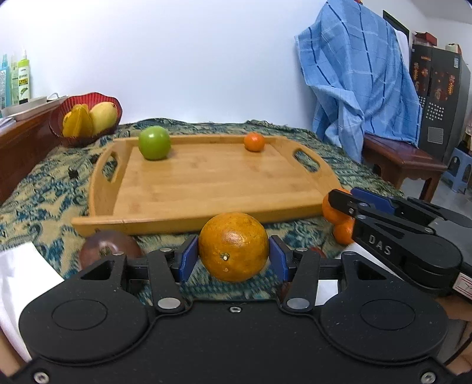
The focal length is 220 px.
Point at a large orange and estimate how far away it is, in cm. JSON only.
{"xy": [233, 242], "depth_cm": 12.8}
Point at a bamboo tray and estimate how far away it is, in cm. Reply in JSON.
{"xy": [207, 176], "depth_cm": 33.9}
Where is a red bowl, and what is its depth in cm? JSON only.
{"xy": [91, 99], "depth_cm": 54.3}
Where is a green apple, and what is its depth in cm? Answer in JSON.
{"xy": [155, 140], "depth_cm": 34.6}
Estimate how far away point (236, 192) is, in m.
0.31
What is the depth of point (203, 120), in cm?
79.8
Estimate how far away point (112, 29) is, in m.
0.53
